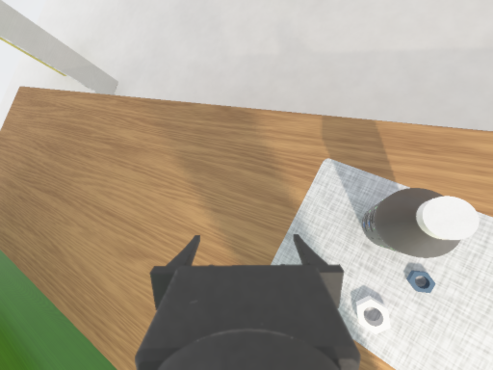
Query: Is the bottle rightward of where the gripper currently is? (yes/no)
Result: yes
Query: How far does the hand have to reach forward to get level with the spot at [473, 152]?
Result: 0.170 m
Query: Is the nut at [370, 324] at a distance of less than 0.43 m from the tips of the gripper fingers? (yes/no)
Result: yes
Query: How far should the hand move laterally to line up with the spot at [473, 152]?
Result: 0.333 m right
